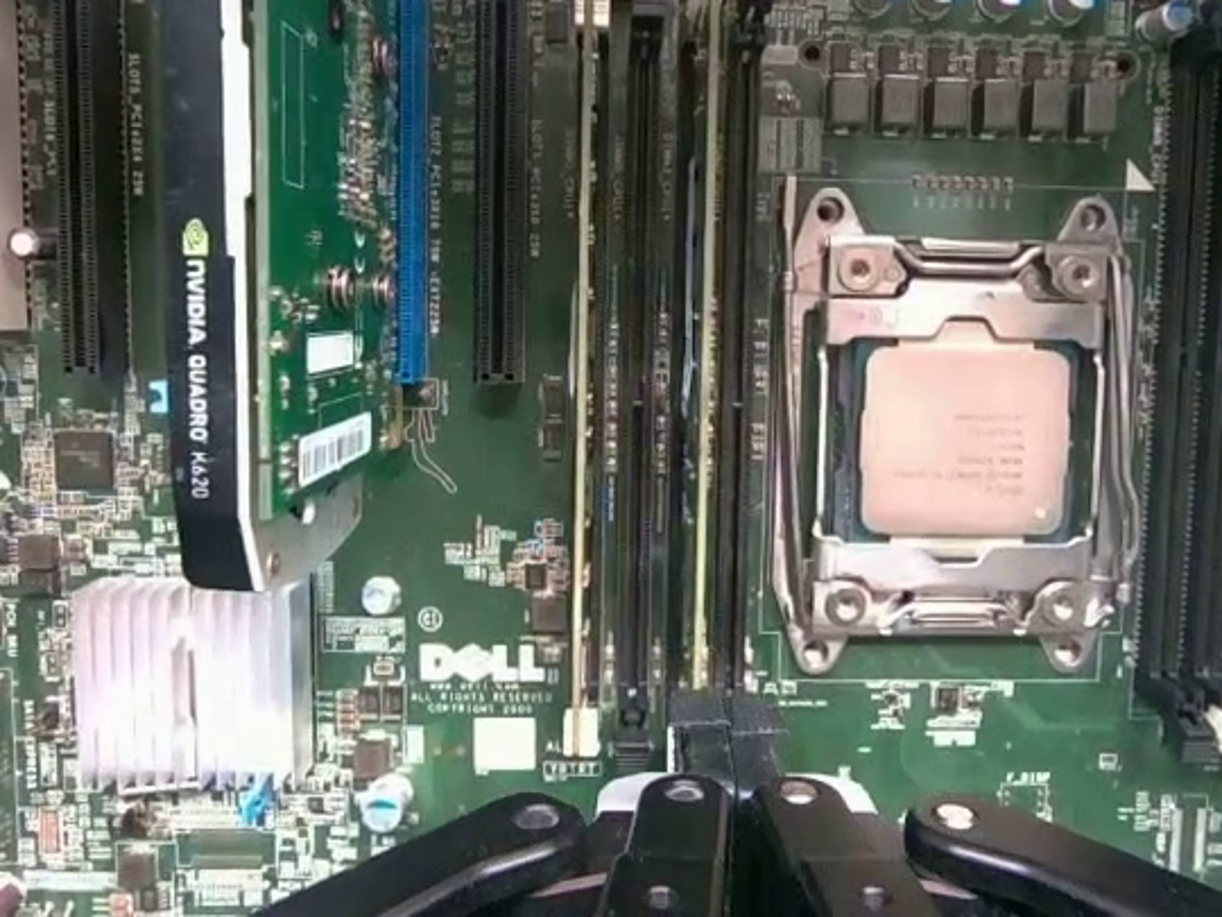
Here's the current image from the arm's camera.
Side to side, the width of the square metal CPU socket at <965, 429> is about 4.4 centimeters.
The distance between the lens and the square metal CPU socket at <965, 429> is 18.5 centimeters.
